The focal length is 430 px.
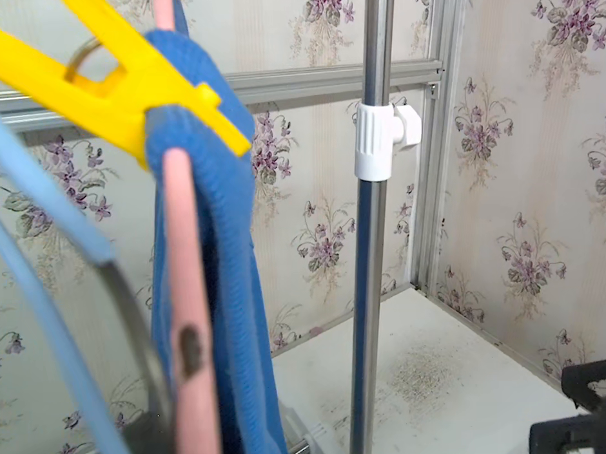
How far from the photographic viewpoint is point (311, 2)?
0.57 m

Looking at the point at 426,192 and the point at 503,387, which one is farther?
the point at 426,192

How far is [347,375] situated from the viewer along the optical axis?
0.65 metres

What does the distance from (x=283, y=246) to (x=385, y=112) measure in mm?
426

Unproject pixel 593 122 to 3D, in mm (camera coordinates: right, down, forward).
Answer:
(396, -133, 520)

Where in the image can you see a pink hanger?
(184, 273)

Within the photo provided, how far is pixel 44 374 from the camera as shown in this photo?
0.57 metres

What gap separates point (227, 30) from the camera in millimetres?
532

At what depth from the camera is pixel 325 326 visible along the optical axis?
78.9cm

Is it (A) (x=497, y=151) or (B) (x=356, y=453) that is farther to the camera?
(A) (x=497, y=151)

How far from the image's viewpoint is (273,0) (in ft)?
1.78

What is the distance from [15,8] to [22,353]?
334 mm

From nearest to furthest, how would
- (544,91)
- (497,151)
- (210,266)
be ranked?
(210,266)
(544,91)
(497,151)

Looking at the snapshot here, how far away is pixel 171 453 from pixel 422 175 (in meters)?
0.75

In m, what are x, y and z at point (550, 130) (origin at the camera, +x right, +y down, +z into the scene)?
(0.365, -0.133, 0.574)

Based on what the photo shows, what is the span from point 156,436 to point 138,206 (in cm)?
49.9

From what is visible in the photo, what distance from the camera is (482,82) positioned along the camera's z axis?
652mm

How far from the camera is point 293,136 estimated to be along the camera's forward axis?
24.77 inches
